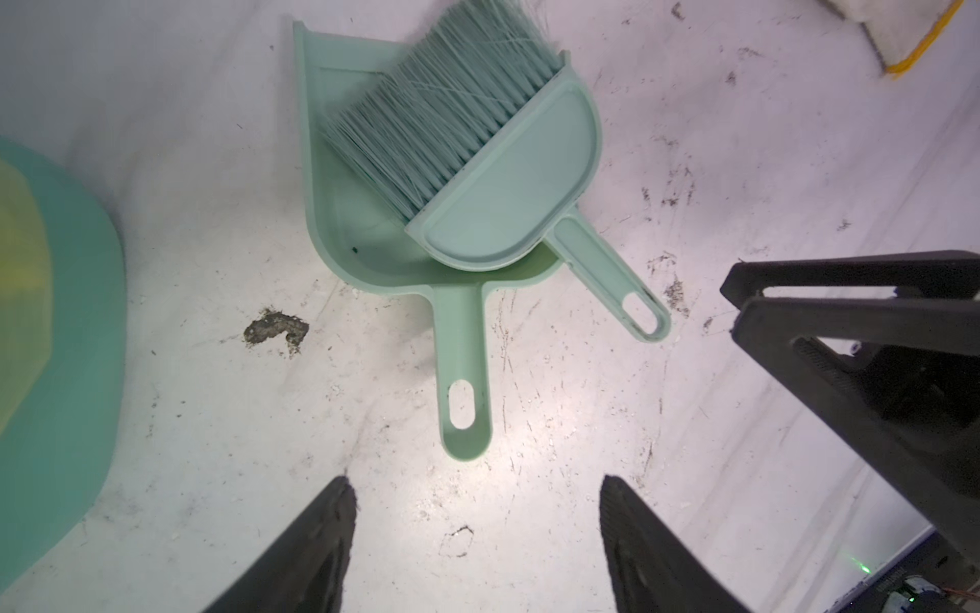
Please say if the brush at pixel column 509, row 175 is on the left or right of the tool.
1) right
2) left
1)
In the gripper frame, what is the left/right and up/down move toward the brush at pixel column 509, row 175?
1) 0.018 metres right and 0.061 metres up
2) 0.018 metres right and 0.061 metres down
1)
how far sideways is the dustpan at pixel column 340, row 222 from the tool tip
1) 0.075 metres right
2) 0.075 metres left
2)
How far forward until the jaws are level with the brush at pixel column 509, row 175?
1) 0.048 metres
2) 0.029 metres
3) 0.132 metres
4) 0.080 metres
3)
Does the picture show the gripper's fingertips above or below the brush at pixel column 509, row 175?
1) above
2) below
2)
